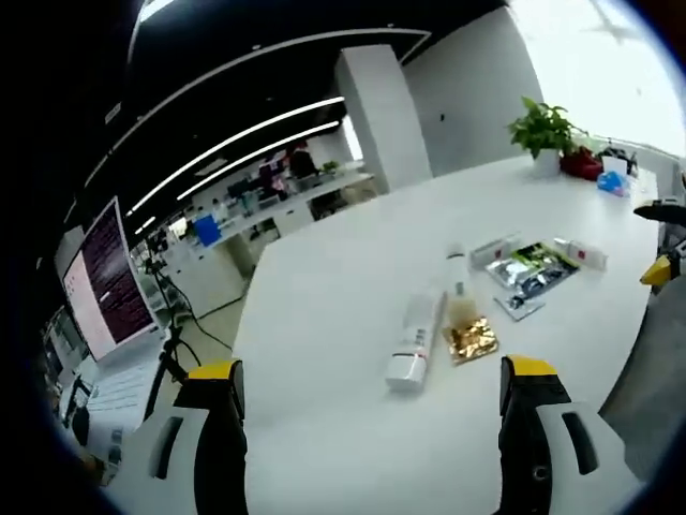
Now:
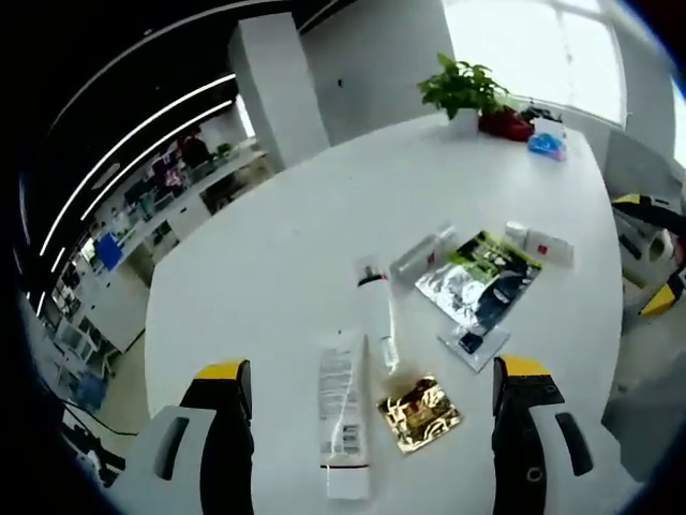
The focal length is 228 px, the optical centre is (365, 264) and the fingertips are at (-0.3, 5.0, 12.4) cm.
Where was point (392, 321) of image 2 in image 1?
[465, 280]
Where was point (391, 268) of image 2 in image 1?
[470, 253]
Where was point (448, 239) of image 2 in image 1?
[513, 243]
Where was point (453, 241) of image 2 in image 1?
[517, 246]
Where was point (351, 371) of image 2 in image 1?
[431, 306]
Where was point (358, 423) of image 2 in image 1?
[427, 331]
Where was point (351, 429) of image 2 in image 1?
[422, 332]
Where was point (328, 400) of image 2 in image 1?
[411, 318]
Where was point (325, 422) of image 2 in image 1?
[405, 329]
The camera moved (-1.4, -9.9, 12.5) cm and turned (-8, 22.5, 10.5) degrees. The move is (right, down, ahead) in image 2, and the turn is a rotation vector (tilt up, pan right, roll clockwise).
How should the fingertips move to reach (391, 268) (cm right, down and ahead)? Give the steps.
Same point in image 1: (470, 253)
Lens distortion: small
Corrected for the turn = (470, 253) rotated by (8, -22.5, -10.5) degrees = (369, 213)
Shift in y = 213 - 268 = -55 px
Pixels from centre = 213 - 264 = -51 px
Depth = (focal length × move down - pixels from centre × move ahead) / shift = (228 × (-9.9) - (-51) × 12.5) / (-55) = (-2257.2 - (-637.5)) / (-55) = -1619.7 / (-55) = 29.4 cm
Right of the camera = (x - centre x) × depth / focal length = (391 - 365) × 29.4 / 228 = 3.4 cm
Down from the camera = (y - centre y) × depth / focal length = (268 - 264) × 29.4 / 228 = 0.5 cm
From the fingertips = (right, down, depth) - fingertips = (3.4, 0.5, 29.4) - (-0.3, 5.0, 12.4) = (3.7, -4.5, 17.0) cm
If I closed now, would that point be between the fingertips? no
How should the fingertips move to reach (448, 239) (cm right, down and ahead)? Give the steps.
Same point in image 1: (513, 243)
Lens distortion: too large to triangulate
Depth ≈ 30.8 cm
Right of the camera ≈ 11.8 cm
Down from the camera ≈ -3.6 cm
From the fingertips = (right, down, depth) - fingertips = (11.8, -3.6, 30.8) - (-0.3, 5.0, 12.4) = (12.1, -8.6, 18.4) cm
If I closed now, would that point be between the fingertips? no
